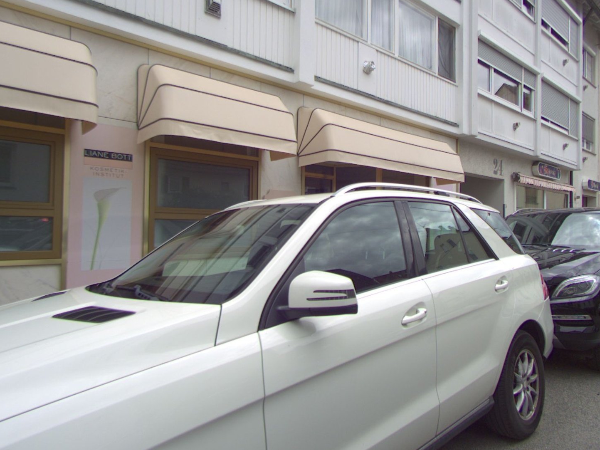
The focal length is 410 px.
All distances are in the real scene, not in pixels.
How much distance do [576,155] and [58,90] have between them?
16.0m

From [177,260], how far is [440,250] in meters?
1.90

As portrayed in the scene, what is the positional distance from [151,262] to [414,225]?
5.81ft

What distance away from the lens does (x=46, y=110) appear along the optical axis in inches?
144

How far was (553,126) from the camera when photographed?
12.7 meters

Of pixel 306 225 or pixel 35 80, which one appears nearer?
pixel 306 225

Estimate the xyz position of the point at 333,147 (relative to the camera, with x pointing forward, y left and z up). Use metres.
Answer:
(5.94, -0.48, 1.08)

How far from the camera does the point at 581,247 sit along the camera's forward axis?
4736 mm

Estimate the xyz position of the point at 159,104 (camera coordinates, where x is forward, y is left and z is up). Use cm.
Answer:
(444, 151, 125)

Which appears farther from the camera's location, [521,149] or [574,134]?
[574,134]

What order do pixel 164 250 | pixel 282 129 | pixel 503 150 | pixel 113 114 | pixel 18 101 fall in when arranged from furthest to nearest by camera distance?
pixel 503 150, pixel 282 129, pixel 113 114, pixel 18 101, pixel 164 250

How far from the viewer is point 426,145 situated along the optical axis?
298 inches

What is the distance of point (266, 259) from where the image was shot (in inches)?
133

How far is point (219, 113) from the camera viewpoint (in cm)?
480

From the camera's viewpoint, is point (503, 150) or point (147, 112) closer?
point (147, 112)

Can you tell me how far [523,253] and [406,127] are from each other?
544cm

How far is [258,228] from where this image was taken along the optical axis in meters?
2.30

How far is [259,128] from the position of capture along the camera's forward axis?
5.11 m

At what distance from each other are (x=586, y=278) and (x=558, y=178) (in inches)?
467

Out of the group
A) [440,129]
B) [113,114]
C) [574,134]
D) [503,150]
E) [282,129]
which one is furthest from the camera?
[574,134]

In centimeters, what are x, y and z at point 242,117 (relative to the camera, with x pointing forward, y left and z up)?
(497, 70, 125)

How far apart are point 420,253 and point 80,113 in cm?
328

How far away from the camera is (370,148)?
6431 millimetres
